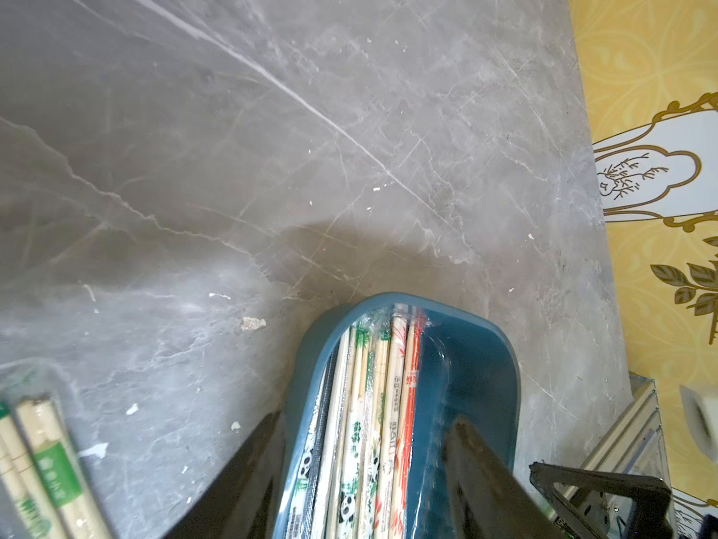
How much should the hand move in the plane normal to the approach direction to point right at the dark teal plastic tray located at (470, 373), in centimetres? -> 9.0 centimetres right / 9.7 centimetres down
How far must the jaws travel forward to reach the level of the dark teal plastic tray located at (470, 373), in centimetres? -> 11.7 centimetres
